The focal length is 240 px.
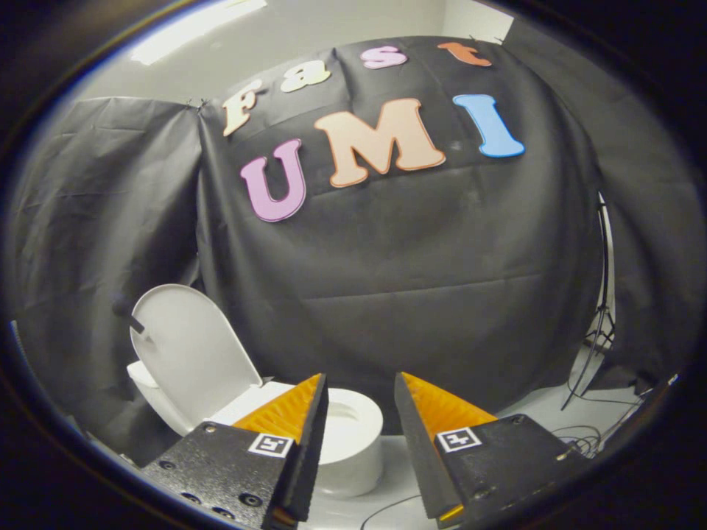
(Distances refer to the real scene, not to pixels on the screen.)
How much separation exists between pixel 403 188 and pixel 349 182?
0.168 m

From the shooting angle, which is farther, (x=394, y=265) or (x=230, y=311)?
(x=230, y=311)

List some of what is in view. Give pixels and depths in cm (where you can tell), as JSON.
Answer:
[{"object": "pale floor", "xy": [535, 408], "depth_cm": 52.5}, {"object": "white toilet", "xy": [350, 434]}, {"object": "thin tripod stand", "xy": [596, 330]}]

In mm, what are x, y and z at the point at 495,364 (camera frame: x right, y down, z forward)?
(460, 373, 607)

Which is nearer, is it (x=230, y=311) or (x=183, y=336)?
(x=183, y=336)

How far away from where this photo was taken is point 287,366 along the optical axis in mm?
825

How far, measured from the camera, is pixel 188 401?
0.399 m

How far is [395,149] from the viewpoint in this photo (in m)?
0.647

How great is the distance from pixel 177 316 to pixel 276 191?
0.581 meters

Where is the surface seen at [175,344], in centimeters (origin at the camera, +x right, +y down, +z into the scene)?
(-49.1, 24.4, 47.2)

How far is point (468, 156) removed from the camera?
58.7 cm

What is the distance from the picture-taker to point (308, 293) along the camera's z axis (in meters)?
0.764

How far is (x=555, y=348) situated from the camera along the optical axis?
21.07 inches

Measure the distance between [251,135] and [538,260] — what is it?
120.1 centimetres

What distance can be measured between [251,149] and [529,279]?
1.145 m

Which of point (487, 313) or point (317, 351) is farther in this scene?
point (317, 351)

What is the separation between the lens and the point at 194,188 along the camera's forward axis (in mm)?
864

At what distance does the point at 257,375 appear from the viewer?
27.87 inches
